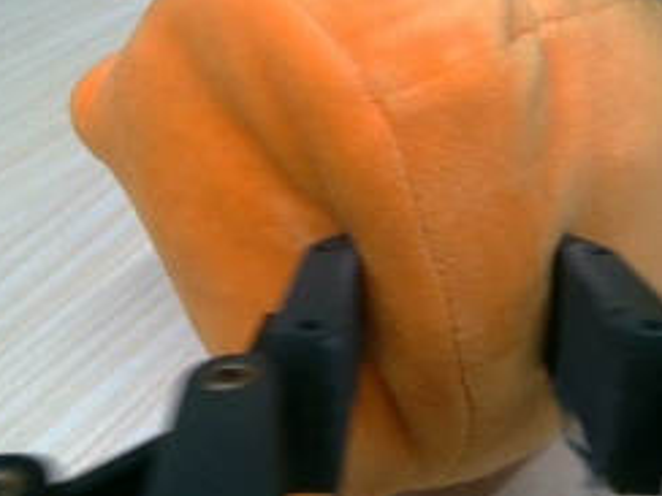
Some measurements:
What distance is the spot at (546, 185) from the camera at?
9.6 cm
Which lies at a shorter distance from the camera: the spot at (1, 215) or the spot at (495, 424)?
The spot at (495, 424)
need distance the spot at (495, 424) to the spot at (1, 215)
21.7 cm
